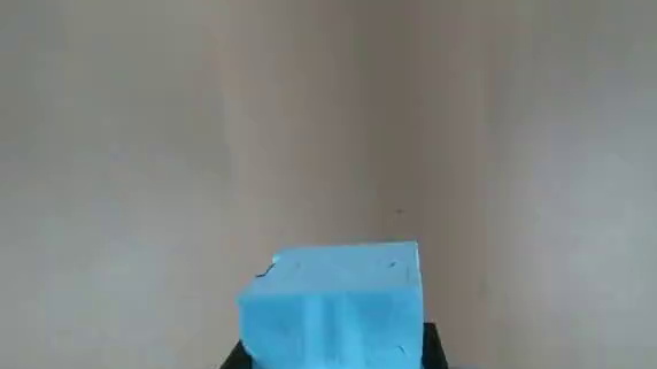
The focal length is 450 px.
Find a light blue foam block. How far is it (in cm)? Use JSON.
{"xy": [333, 317], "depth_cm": 12.6}
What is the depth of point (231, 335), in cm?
39.7
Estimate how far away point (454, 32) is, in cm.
35.5
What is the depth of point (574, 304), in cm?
39.0
